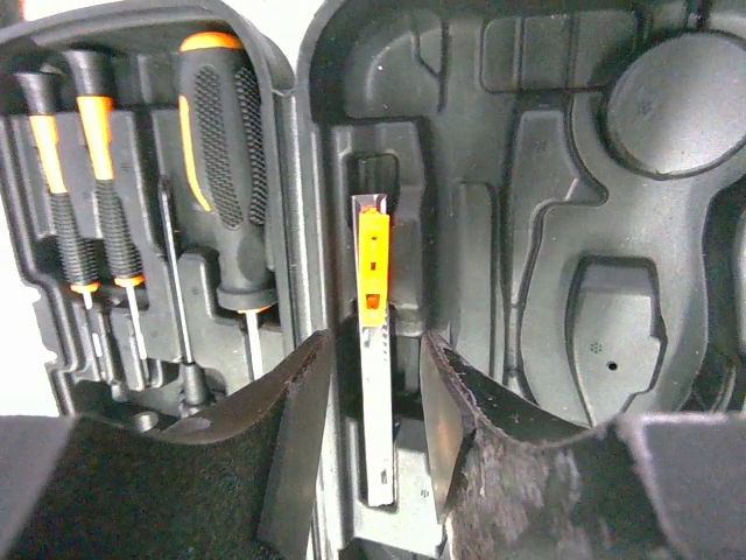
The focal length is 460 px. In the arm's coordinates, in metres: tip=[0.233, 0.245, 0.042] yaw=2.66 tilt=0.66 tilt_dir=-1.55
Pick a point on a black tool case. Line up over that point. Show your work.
Black tool case: at (550, 145)
Spot straight below the gripper: (390, 325)
Gap right in the picture ≈ 0.048 m
Gap up in the picture ≈ 0.062 m
Picture right, in the arm's axes = (cos(yaw), sin(yaw)) = (cos(2.66), sin(2.66)) = (-0.886, 0.463)
Picture up, in the arm's axes = (-sin(yaw), cos(yaw)) = (-0.463, -0.886)
Move = gap right · picture right + gap up · picture up = 0.048 · (-0.886, 0.463) + 0.062 · (-0.463, -0.886) = (-0.071, -0.033) m
New position = tip + move = (0.233, 0.245) + (-0.071, -0.033) = (0.162, 0.212) m
Length of the move = √((-0.071)² + (-0.033)²) = 0.078 m
Lined up already (within 0.02 m)? 0.078 ≥ 0.02, so no
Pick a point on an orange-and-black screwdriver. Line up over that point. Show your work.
Orange-and-black screwdriver: at (40, 86)
Spot straight below the gripper: (390, 325)
Gap right in the picture ≈ -0.150 m
Gap up in the picture ≈ 0.086 m
Picture right, in the arm's axes = (cos(yaw), sin(yaw)) = (cos(2.66), sin(2.66)) = (-0.886, 0.463)
Picture up, in the arm's axes = (-sin(yaw), cos(yaw)) = (-0.463, -0.886)
Move = gap right · picture right + gap up · picture up = -0.150 · (-0.886, 0.463) + 0.086 · (-0.463, -0.886) = (0.093, -0.146) m
New position = tip + move = (0.233, 0.245) + (0.093, -0.146) = (0.326, 0.099) m
Length of the move = √(0.093² + (-0.146)²) = 0.173 m
Lined up already (within 0.02 m)? 0.173 ≥ 0.02, so no
